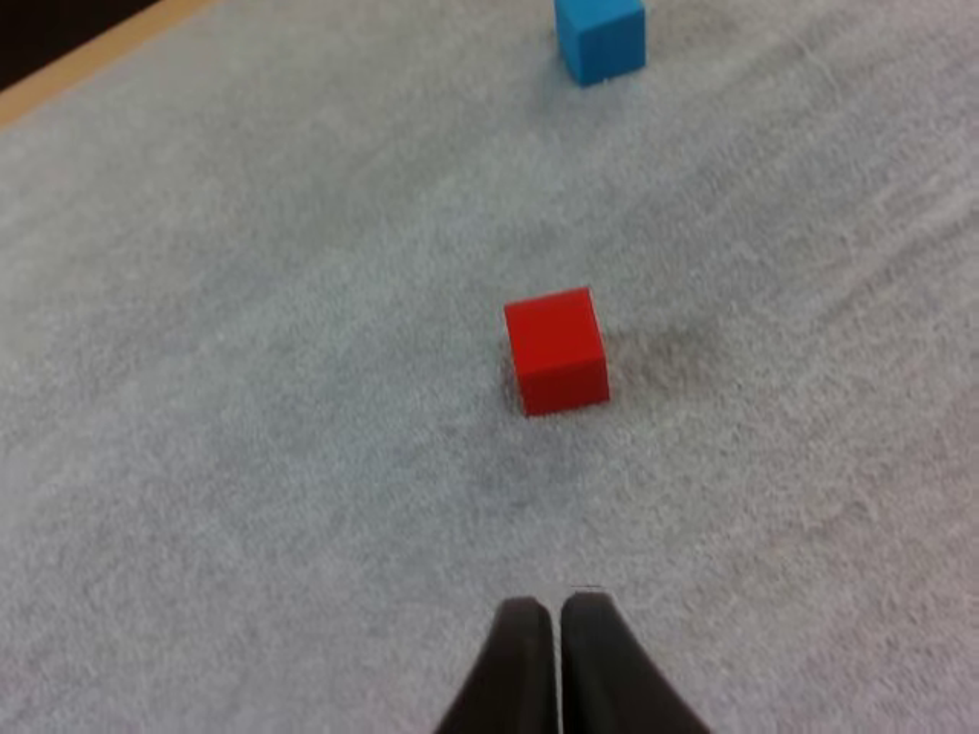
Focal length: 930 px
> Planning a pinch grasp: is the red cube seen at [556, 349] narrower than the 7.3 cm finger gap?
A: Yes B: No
A: Yes
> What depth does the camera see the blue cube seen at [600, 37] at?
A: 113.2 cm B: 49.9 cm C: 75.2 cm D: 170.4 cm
B: 49.9 cm
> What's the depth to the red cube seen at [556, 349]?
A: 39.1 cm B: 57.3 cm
A: 39.1 cm
